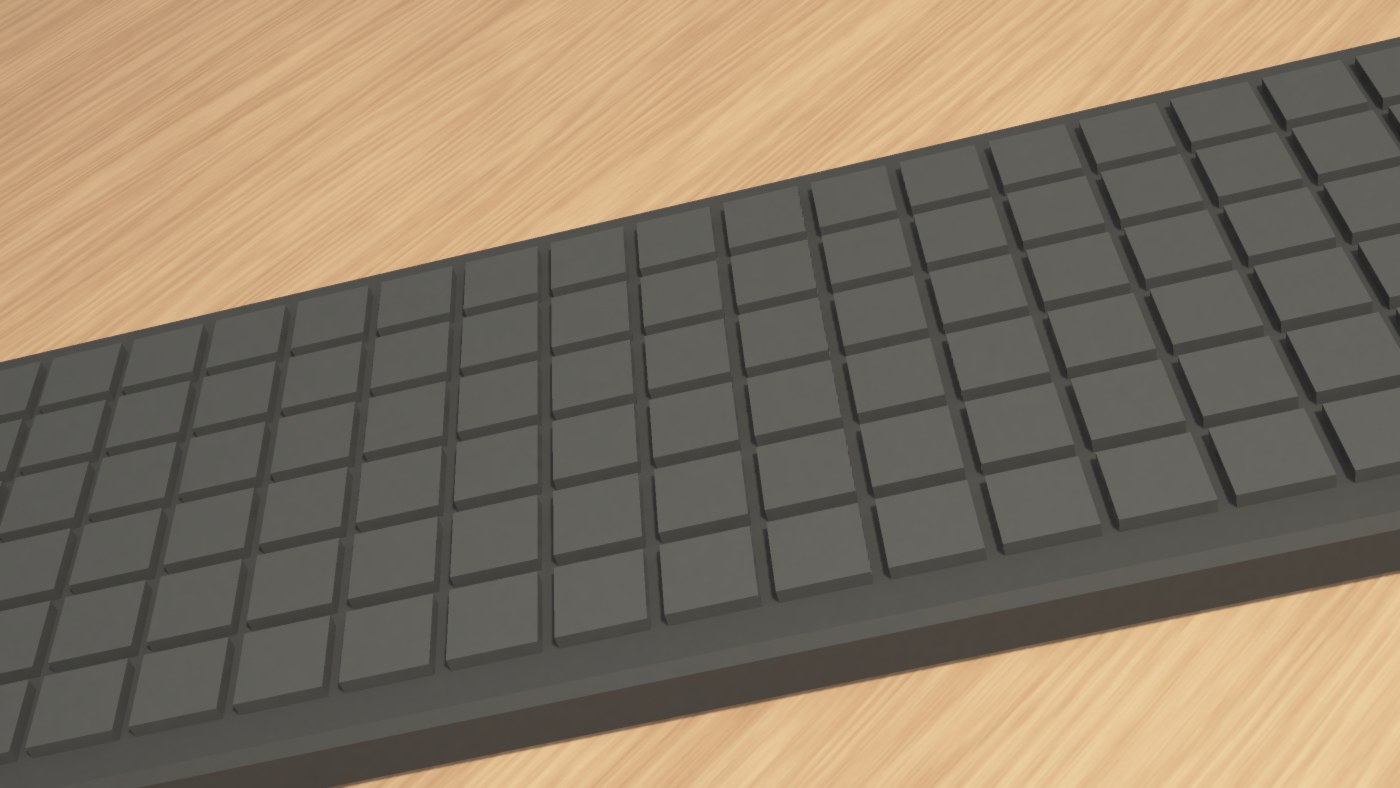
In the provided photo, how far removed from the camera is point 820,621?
0.951 ft

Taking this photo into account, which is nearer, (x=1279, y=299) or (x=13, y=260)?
(x=1279, y=299)

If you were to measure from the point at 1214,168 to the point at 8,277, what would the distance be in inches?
11.72

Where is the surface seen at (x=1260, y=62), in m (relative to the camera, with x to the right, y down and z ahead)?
(0.126, -0.074, 0.397)

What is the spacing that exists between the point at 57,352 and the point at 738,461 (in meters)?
0.173

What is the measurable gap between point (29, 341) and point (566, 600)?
0.195 meters

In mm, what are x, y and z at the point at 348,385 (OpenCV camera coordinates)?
(-71, -2, 360)

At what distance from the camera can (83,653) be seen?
32.0 cm

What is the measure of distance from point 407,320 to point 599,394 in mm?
55

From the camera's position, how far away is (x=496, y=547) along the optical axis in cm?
31.5

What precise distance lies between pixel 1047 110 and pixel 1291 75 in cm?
5.8

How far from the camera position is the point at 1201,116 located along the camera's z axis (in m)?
0.360

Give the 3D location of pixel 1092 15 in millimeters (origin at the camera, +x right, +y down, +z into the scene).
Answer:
(95, -91, 426)

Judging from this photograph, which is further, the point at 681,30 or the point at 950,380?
the point at 681,30

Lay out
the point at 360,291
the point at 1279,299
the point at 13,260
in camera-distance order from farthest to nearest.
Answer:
the point at 13,260, the point at 360,291, the point at 1279,299

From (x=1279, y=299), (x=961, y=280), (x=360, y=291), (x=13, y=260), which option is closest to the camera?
(x=1279, y=299)

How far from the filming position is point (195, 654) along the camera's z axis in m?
0.313

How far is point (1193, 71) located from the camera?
0.401 meters

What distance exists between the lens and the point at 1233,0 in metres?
0.417

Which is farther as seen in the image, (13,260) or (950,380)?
(13,260)

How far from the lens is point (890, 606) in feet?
0.947

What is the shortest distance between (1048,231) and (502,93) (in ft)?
0.574

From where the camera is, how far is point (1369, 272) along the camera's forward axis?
1.046 ft
